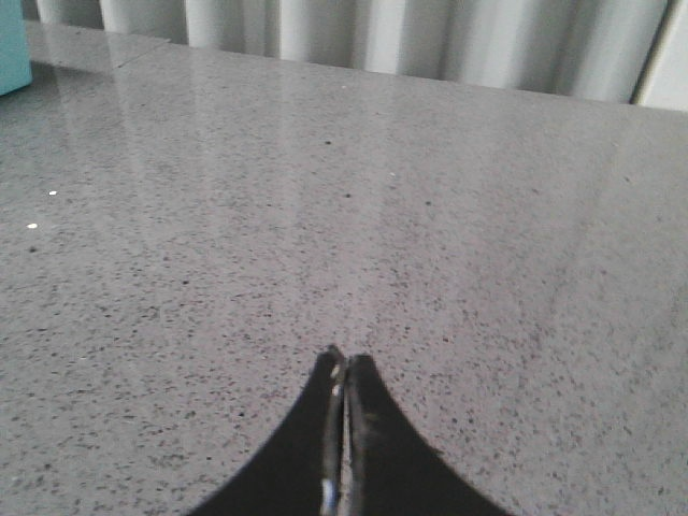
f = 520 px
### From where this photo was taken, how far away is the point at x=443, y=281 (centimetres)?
31.6 cm

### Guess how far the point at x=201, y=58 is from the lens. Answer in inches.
24.8 in

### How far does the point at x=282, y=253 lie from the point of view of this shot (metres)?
0.328 m

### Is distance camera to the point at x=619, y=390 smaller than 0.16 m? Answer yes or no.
no

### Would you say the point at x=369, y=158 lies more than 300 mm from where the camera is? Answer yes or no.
yes

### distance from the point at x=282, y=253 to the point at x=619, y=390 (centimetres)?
19.8 cm

